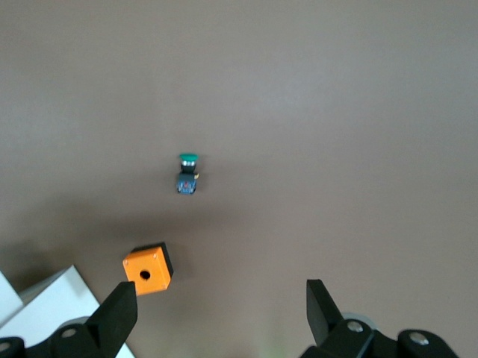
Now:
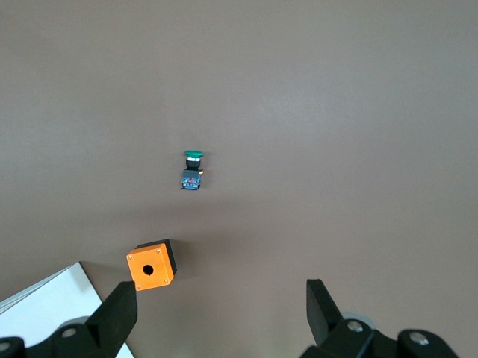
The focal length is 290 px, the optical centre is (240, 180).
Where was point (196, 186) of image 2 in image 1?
[191, 190]
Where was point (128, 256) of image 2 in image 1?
[124, 262]
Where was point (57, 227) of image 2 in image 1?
[49, 232]
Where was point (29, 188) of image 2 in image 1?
[17, 193]
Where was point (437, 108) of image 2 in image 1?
[435, 109]
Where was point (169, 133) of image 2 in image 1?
[162, 136]
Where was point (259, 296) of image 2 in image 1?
[256, 296]
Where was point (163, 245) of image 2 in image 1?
[159, 248]
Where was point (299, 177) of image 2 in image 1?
[296, 180]
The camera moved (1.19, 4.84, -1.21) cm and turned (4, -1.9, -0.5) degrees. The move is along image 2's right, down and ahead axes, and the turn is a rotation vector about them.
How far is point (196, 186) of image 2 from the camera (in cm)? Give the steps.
In image 1: (191, 190)
Lens distortion: small
With the camera's turn undone = (191, 190) rotated by (-4, 1.9, 0.5) degrees = (200, 210)
Shift in y = 210 − 186 = 24 px
Pixels from centre = 210 − 180 = 30 px
Depth = (focal length × move down − pixels from centre × move ahead) ÷ shift = (290 × 4.84 − 30 × (-1.21)) ÷ 24 = (1403.6 − (-36.3)) ÷ 24 = 1439.9 ÷ 24 = 60.0 cm
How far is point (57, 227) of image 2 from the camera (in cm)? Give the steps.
In image 1: (49, 232)
Lens distortion: small
With the camera's turn undone = (49, 232) rotated by (-4, 1.9, 0.5) degrees = (59, 250)
Shift in y = 250 − 227 = 23 px
Pixels from centre = 250 − 180 = 70 px
Depth = (focal length × move down − pixels from centre × move ahead) ÷ shift = (290 × 4.84 − 70 × (-1.21)) ÷ 23 = (1403.6 − (-84.7)) ÷ 23 = 1488.3 ÷ 23 = 64.7 cm
